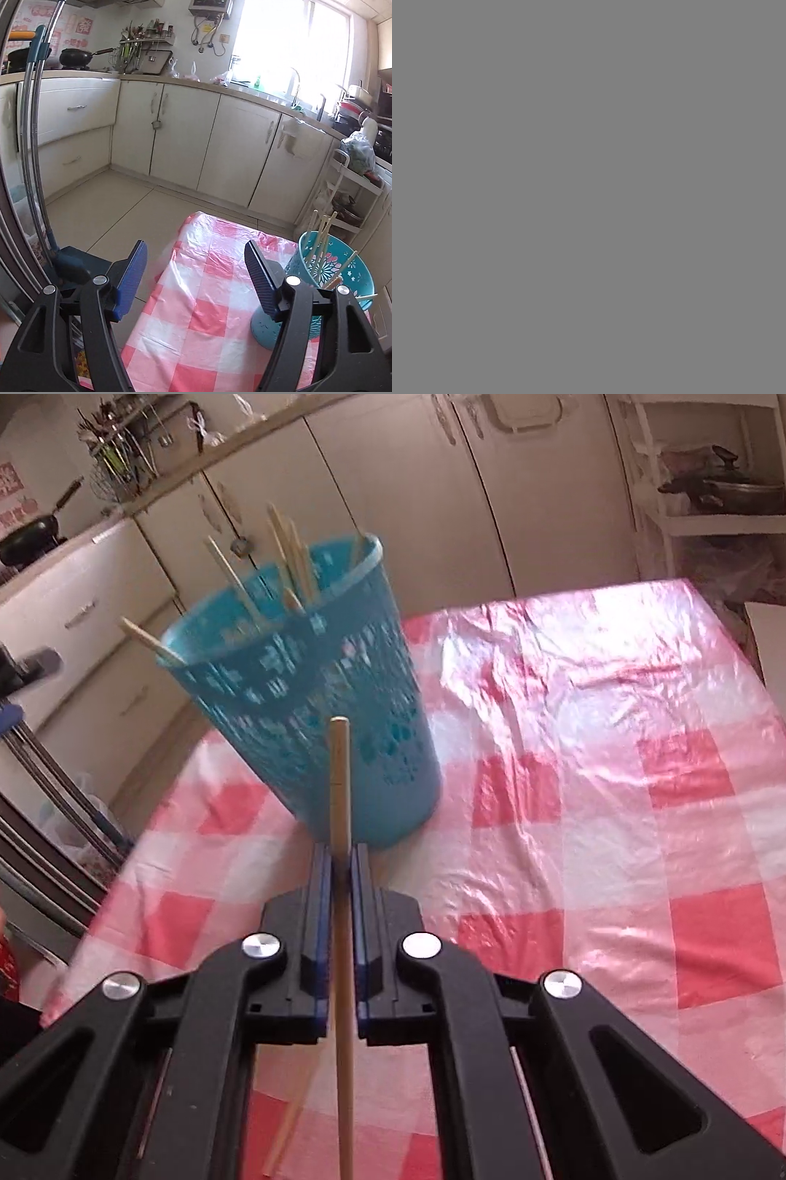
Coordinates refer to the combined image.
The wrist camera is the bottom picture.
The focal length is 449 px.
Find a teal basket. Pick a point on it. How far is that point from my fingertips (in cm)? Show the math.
Where the fingertips would meet: at (345, 872), depth ≈ 12.9 cm
Teal basket: at (312, 707), depth ≈ 19.6 cm
Forward = object depth − fingertip depth = 19.6 − 12.9 = 6.7 cm
Right of the fingertips ≈ -1.4 cm
Down from the fingertips ≈ -5.5 cm
Straight-line distance = √(forward² + right² + down²) = √(6.7² + (-1.4)² + (-5.5)²) = 8.8 cm
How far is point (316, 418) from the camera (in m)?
0.926
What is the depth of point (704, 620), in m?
0.277
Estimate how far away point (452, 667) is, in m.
0.382
